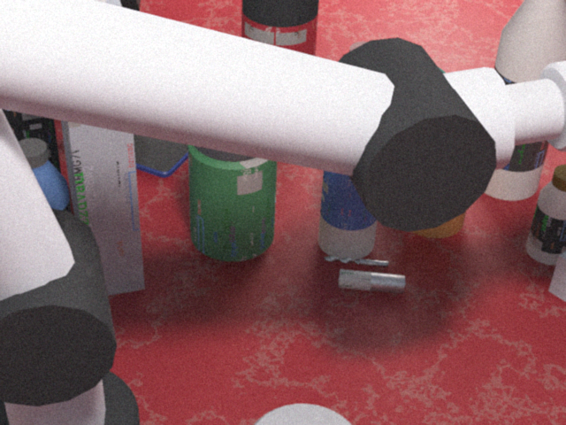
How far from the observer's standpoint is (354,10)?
1.433 metres

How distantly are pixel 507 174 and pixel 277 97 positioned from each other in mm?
522

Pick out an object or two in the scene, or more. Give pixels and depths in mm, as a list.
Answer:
- jar [231,204]: 929 mm

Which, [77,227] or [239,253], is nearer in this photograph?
[77,227]

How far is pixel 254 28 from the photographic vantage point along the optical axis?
1070 millimetres

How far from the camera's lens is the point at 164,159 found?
1105 mm

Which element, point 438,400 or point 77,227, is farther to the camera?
point 438,400

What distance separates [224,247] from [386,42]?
336mm

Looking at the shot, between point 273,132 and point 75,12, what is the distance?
14.5 centimetres

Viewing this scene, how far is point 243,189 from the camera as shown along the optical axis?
3.016 feet

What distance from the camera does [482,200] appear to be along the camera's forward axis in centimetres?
108.1

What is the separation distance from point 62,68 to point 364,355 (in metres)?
0.454

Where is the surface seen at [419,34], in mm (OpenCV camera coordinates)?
(198, -258, 1382)

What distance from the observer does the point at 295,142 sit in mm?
626

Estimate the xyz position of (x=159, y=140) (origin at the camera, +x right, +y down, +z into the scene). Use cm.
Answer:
(-14.7, -8.6, 113.5)

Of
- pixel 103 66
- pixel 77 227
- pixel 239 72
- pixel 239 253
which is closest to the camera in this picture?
pixel 103 66

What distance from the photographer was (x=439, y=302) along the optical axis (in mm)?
949

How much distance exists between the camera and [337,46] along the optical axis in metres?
1.345
